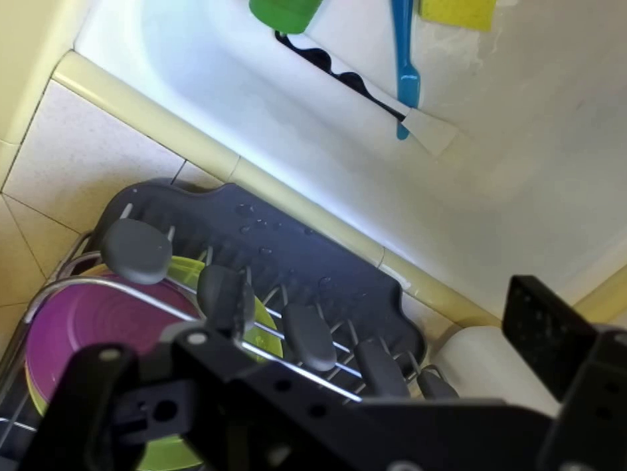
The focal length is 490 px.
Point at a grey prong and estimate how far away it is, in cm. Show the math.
Location: (135, 252)
Edges: (103, 240), (169, 263)
Size in pixels = √((169 − 103)² + (263 − 240)²) = 70 px
Actual size ≈ 3.8 cm
Distance = focal length × actual size ÷ size in pixels = 490 × 3.8 ÷ 70 = 26.6 cm
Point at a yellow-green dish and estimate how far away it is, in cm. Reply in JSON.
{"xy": [168, 454], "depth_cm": 39.9}
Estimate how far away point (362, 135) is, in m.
0.52
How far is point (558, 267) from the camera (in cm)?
45.6
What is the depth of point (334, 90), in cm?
49.9
